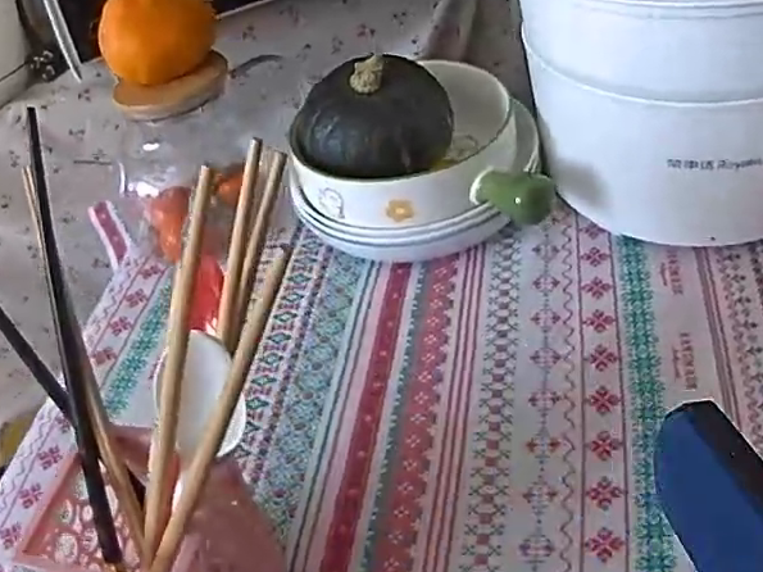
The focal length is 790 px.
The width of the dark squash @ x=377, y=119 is four inches.
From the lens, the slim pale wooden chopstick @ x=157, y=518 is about eleven inches away.
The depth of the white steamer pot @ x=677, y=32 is fourteen inches.
